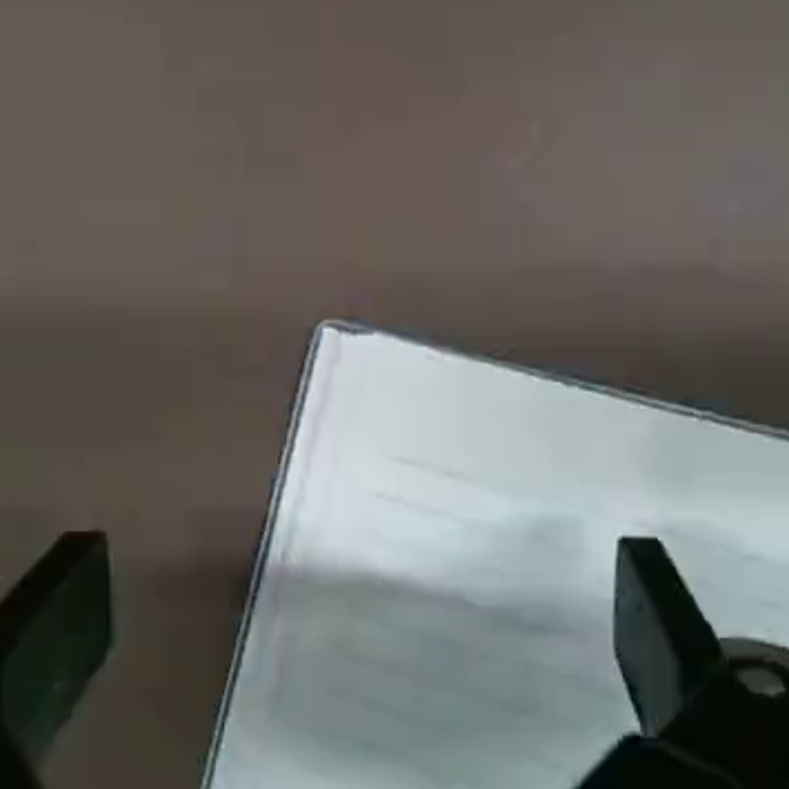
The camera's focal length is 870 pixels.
[request] Robot, how far forward along the gripper's pointing direction is the notebook from your fingertips, in mm? Tell me briefly.
[reply] 11 mm along the approach axis.
[request] How far do I need to slide sideways to line up with the notebook, in mm? Tell me briefly.
[reply] 11 mm right, roughly.
